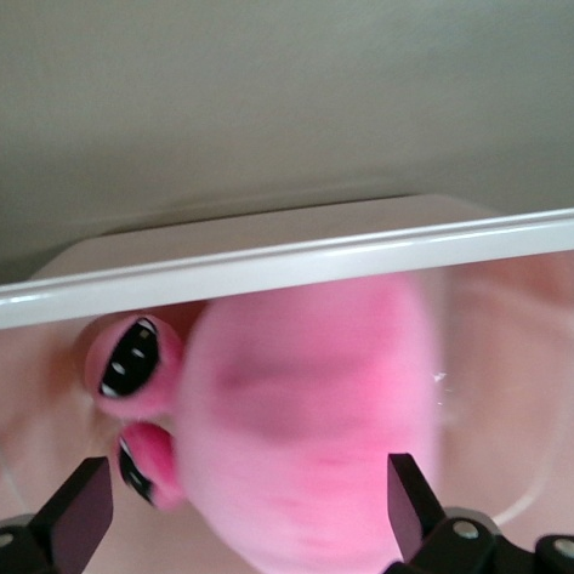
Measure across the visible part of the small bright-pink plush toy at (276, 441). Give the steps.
Actual span ≈ 16.7 cm
Endpoints: (119, 464), (435, 419)
Span in pixels = √((435 − 119)² + (464 − 419)²) = 319 px
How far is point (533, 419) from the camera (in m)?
0.275
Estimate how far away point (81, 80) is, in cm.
25.7
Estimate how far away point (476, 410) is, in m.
0.333
